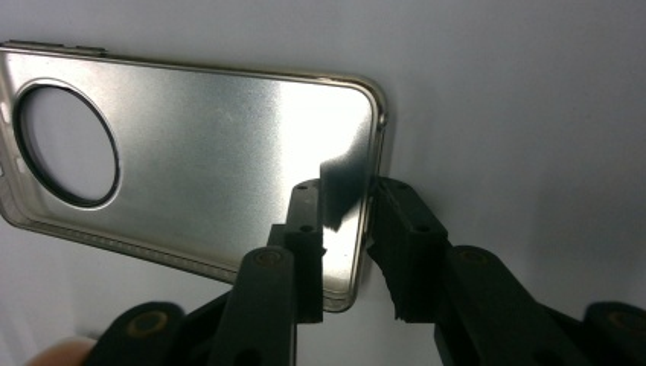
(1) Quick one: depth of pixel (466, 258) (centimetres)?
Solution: 6.4 centimetres.
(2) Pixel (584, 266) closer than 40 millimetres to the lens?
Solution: No
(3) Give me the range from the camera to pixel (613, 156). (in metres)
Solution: Roughly 0.082 metres.
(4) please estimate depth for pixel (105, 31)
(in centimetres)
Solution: The camera is 11.7 centimetres from pixel (105, 31).
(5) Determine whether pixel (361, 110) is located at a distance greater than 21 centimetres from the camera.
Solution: No
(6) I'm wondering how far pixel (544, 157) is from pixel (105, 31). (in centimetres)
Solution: Around 14.8 centimetres, point to point.
